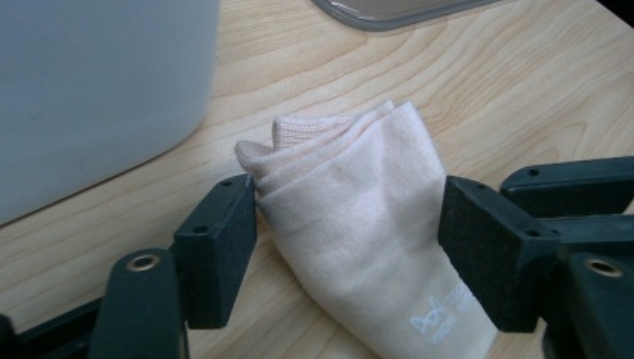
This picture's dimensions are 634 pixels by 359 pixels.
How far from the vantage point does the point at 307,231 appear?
86 millimetres

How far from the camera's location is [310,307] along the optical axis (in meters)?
0.114

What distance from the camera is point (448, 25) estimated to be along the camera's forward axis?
0.786 feet

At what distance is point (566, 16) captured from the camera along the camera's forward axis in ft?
1.029

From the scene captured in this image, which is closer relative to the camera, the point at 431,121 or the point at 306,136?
the point at 306,136

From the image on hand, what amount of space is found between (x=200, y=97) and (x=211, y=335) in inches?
3.09

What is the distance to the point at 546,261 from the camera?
2.40 inches

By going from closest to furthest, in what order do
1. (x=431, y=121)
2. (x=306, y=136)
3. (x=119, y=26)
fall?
(x=119, y=26), (x=306, y=136), (x=431, y=121)

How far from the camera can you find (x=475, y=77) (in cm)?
21.6

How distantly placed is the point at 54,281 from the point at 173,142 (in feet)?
0.185

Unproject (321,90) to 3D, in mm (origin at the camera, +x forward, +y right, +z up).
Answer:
(168, 2, 45)

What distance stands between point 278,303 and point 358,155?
5.9 cm

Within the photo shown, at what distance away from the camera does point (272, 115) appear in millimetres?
151

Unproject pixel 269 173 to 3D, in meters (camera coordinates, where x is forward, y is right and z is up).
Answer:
(0.088, -0.013, 0.002)

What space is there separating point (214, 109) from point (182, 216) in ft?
0.168

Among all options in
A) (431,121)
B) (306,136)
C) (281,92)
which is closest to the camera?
(306,136)

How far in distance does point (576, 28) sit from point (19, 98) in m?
0.405

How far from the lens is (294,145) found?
88 millimetres

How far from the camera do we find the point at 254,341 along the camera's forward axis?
0.341ft

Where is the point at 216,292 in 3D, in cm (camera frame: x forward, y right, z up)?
(6.6, -2.0, -2.2)

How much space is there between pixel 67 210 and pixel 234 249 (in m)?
0.070

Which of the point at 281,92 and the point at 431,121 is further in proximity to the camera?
the point at 431,121

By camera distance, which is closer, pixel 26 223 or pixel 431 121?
pixel 26 223
